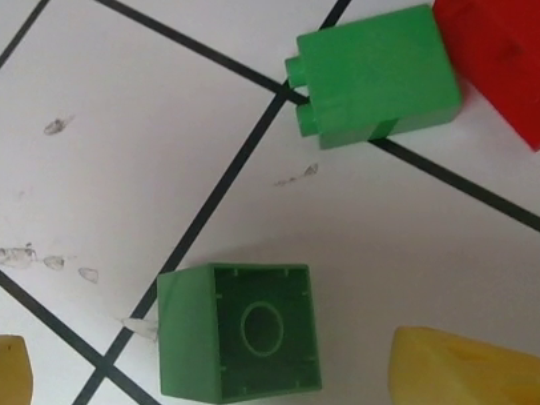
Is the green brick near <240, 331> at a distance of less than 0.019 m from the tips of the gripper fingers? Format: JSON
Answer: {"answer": false}
